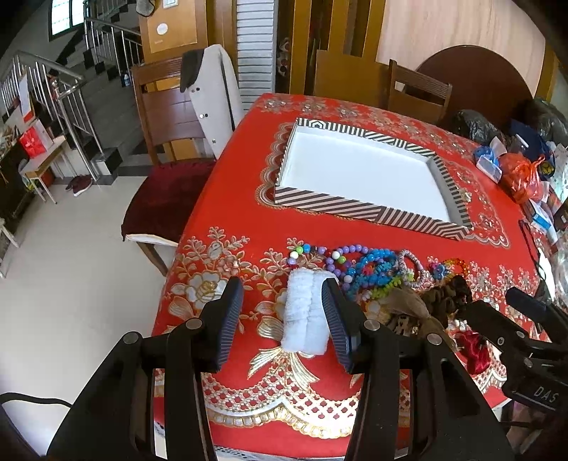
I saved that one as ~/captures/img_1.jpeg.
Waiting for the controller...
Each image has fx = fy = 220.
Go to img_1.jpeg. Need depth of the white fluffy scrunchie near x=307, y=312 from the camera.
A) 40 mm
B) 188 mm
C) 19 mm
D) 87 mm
B
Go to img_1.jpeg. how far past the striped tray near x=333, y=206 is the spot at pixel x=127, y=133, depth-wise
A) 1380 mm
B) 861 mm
A
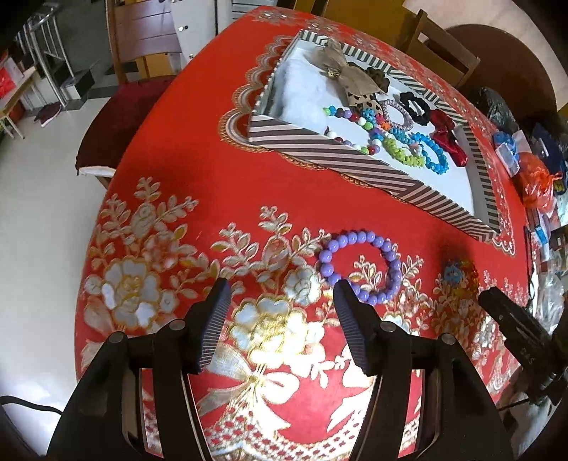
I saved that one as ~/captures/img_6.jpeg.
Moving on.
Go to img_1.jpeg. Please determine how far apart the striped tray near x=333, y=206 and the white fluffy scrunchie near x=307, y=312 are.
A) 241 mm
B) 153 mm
B
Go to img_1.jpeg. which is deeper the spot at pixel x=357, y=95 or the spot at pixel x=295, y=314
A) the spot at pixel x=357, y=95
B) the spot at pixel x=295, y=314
A
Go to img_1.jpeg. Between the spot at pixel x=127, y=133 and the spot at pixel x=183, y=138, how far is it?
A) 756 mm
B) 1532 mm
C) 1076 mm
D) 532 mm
B
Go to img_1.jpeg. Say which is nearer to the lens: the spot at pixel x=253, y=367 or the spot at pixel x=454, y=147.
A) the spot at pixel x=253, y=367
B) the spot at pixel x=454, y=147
A
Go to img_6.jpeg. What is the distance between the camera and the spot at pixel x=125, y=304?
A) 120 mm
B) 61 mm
A
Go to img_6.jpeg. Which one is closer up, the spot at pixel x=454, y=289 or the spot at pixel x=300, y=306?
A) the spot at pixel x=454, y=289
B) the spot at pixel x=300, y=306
B
